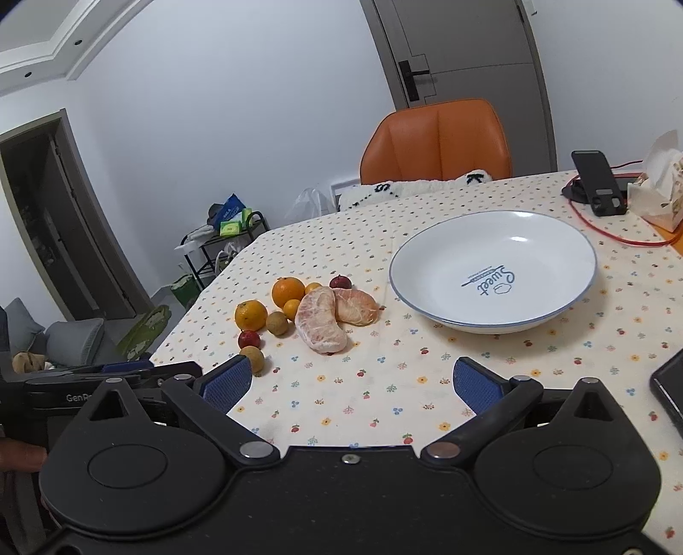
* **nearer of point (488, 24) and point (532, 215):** point (532, 215)
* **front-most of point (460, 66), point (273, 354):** point (273, 354)
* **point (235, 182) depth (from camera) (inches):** 77
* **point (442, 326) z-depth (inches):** 11
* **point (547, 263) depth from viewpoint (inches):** 11
